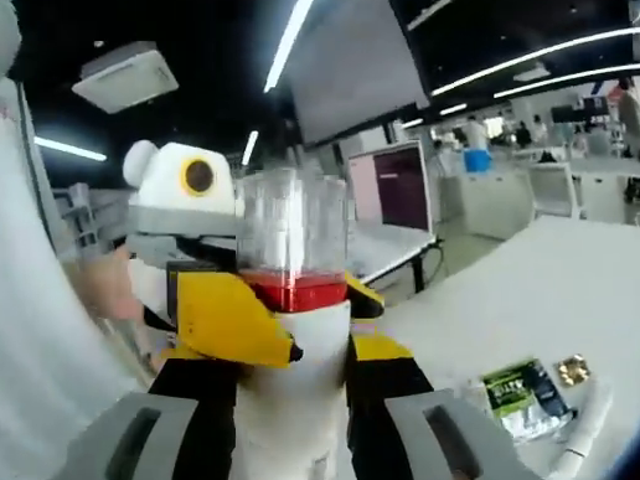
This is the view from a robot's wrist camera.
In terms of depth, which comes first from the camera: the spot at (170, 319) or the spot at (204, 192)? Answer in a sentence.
From the camera's viewpoint, the closer of the spot at (170, 319) and the spot at (204, 192) is the spot at (170, 319).

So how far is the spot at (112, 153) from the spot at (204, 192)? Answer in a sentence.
The direct distance between the spot at (112, 153) and the spot at (204, 192) works out to 5.21 m.

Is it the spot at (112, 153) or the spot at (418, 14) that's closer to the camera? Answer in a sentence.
Measured from the camera, the closer of the spot at (112, 153) and the spot at (418, 14) is the spot at (418, 14).

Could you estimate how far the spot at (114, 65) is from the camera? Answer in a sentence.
The range from the camera to the spot at (114, 65) is 1.42 m.

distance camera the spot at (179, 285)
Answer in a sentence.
The camera depth at the spot at (179, 285) is 0.08 m.

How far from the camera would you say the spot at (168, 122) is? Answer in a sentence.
The z-distance from the camera to the spot at (168, 122) is 3.42 m.

